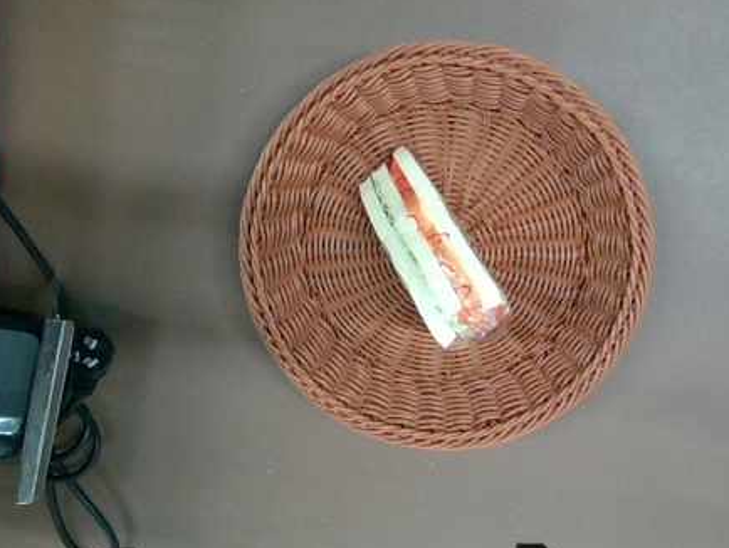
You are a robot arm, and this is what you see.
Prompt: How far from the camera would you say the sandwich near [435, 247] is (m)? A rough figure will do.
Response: Roughly 0.42 m.

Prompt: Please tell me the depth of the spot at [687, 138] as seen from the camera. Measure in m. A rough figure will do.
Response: Around 0.48 m.

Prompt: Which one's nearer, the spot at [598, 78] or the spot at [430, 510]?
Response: Pretty sure it's the spot at [598, 78].

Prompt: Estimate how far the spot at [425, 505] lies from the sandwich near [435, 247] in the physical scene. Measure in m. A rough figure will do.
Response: It comes to 0.26 m.

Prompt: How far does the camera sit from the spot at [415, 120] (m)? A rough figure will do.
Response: Close to 0.48 m.

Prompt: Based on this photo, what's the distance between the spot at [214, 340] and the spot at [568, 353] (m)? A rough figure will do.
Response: ~0.29 m

